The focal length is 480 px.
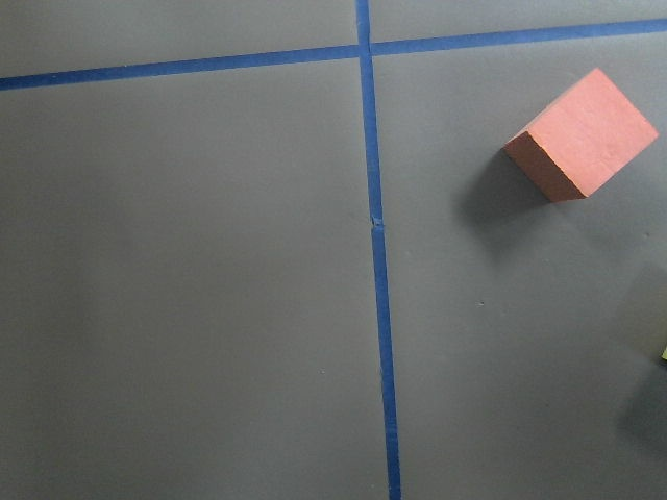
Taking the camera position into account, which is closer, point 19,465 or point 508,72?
point 508,72

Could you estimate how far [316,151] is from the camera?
1.236 feet

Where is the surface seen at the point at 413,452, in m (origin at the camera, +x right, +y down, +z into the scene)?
(0.062, 0.158, 0.382)

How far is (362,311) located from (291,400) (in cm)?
9.0

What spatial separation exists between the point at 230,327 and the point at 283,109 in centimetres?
17.6

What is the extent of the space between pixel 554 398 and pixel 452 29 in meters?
0.296

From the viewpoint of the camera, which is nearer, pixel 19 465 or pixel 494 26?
pixel 494 26

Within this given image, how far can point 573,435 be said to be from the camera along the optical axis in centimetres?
37.8

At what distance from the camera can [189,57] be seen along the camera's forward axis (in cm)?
37.8

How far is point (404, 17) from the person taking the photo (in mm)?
371

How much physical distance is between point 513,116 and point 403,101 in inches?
3.31

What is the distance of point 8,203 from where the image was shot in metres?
0.386

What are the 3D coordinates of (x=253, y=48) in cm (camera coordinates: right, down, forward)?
(-6.2, -15.9, 37.6)

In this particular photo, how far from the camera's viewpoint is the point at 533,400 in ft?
1.239

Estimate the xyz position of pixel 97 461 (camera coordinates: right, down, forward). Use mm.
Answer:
(-191, 169, 391)

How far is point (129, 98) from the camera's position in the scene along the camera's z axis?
38.0cm

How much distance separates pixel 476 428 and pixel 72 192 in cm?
37.0

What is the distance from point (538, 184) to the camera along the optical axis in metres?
0.366

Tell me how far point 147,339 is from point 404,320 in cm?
20.5

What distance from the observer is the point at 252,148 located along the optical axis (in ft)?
1.241
